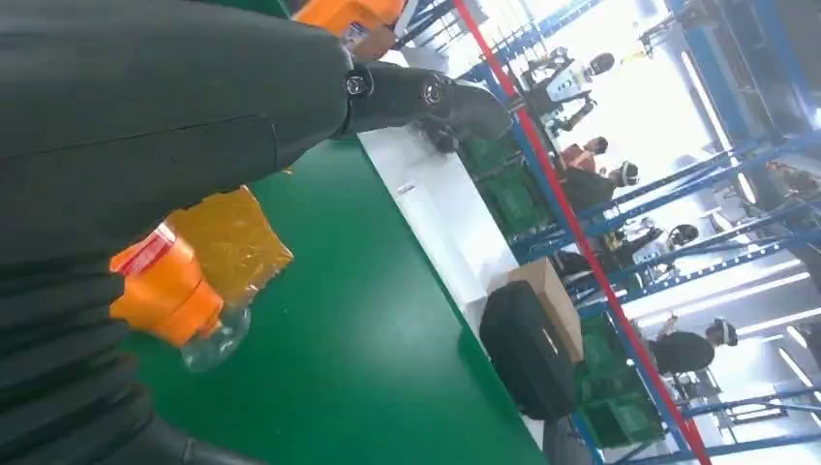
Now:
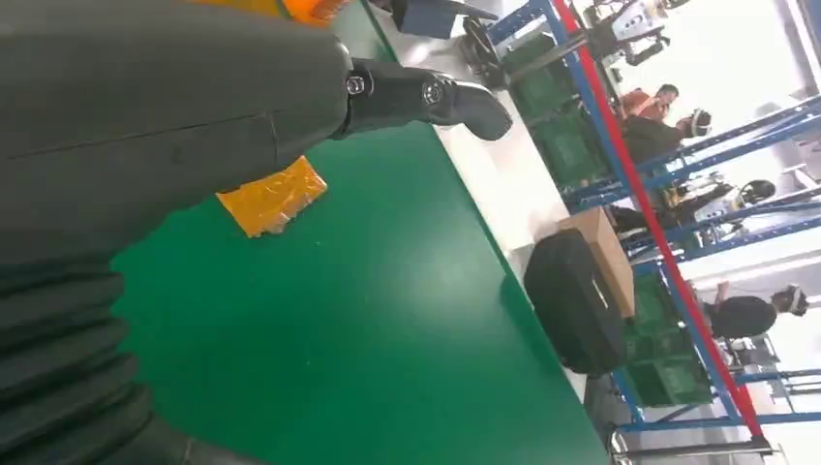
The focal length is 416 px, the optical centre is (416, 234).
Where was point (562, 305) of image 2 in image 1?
[516, 354]
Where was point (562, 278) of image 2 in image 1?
[515, 328]
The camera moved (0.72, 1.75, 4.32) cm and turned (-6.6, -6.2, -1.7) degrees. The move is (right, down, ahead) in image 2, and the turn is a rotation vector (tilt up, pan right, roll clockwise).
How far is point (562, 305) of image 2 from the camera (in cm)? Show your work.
Same point in image 1: (516, 354)
Lens distortion: small
Without the rotation = (516, 354) rotated by (6.6, 6.2, 1.7) degrees = (559, 310)
Shift in y = 310 - 305 = 5 px, too small to triangulate
Depth by eye ≈ 77.5 cm
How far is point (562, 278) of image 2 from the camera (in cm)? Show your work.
Same point in image 1: (515, 328)
Lens distortion: small
Without the rotation = (515, 328) rotated by (6.6, 6.2, 1.7) degrees = (559, 284)
Shift in y = 284 - 278 = 6 px, too small to triangulate
Depth by eye ≈ 77.5 cm
